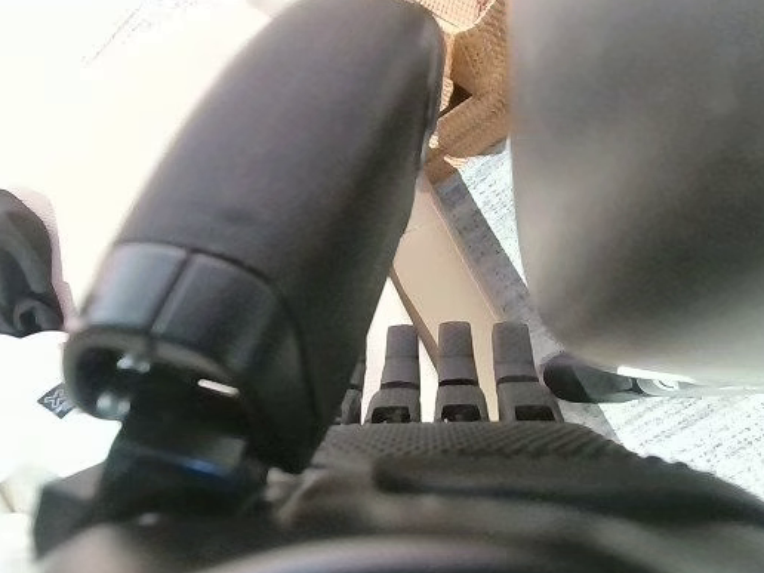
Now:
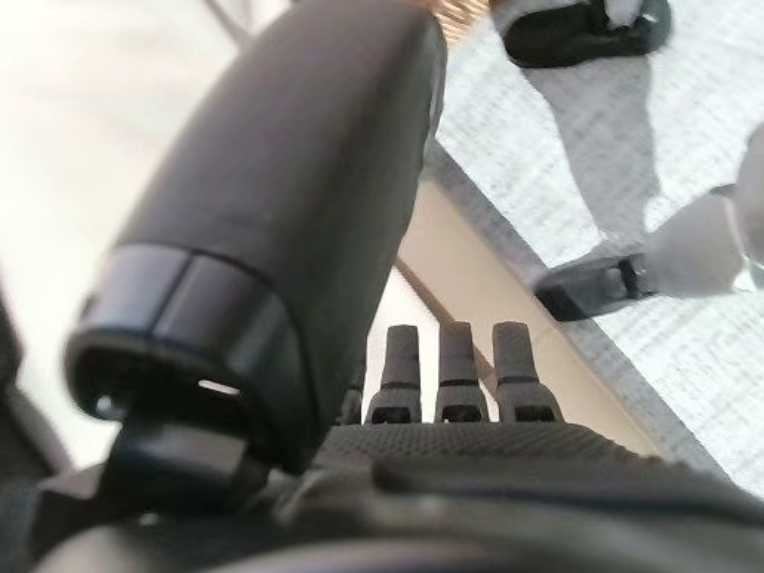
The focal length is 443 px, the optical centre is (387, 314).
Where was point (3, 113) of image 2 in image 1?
[111, 138]
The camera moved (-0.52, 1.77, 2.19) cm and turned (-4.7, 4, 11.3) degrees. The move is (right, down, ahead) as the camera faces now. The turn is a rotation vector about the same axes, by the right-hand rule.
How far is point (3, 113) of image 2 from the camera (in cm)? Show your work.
Match in image 1: (111, 138)
Lens distortion: small
With the camera's turn undone = (111, 138) rotated by (4.7, -4, -11.3) degrees = (20, 151)
Disparity in y = 151 − 113 = 38 px
Pixels from centre = 151 − 314 = -163 px
Depth = (focal length × move down − pixels from centre × move ahead) ÷ disparity = (443 × 1.77 − (-163) × 2.19) ÷ 38 = (784.11 − (-356.97)) ÷ 38 = 1141.08 ÷ 38 = 30.0 cm
